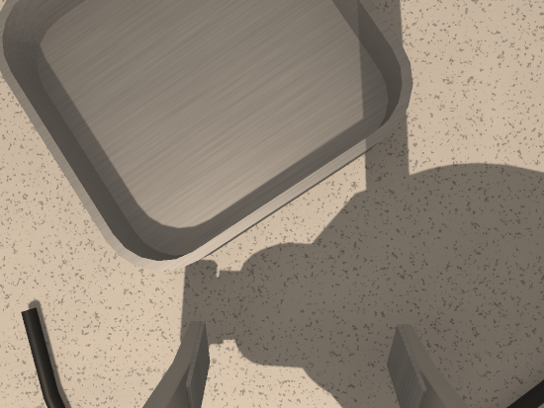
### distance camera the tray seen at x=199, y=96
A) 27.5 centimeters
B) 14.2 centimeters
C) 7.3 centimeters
B)

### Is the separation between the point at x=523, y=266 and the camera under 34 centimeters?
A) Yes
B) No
A)

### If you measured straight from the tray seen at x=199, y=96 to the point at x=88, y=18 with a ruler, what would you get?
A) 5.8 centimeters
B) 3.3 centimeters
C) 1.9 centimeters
A)

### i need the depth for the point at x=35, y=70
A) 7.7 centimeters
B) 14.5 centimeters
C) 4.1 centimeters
B)

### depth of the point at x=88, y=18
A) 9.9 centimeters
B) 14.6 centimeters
B)

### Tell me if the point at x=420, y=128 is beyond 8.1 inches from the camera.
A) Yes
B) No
B)

